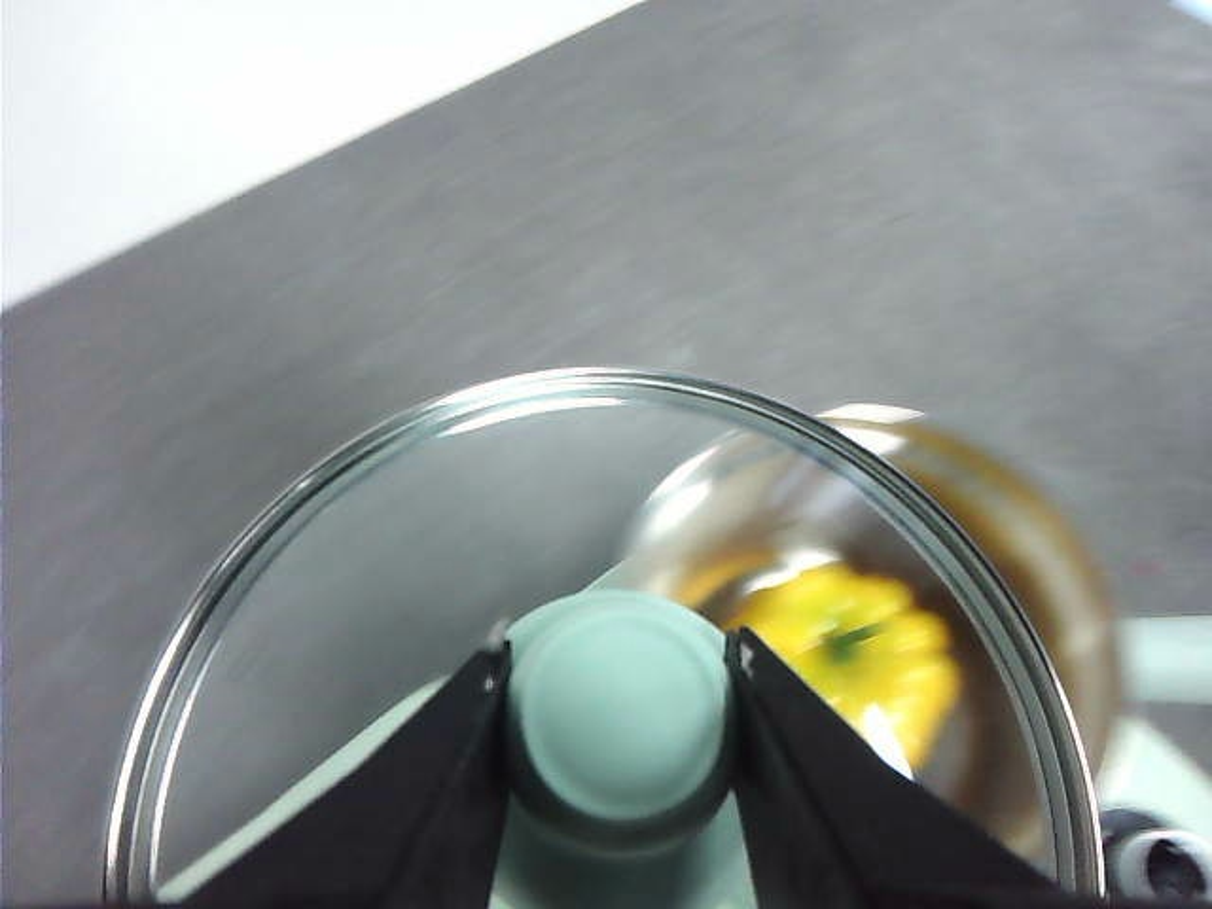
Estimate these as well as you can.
> Give me the range from the camera to the smooth mint-green knob located at (x=620, y=677).
Depth: 0.106m.
> is the smooth mint-green knob located at (x=620, y=677) over 0.05m wide
no
> Based on this photo, what's the distance between the smooth mint-green knob located at (x=620, y=677) and the lid located at (x=506, y=497)?
Best guess: 0.343m.
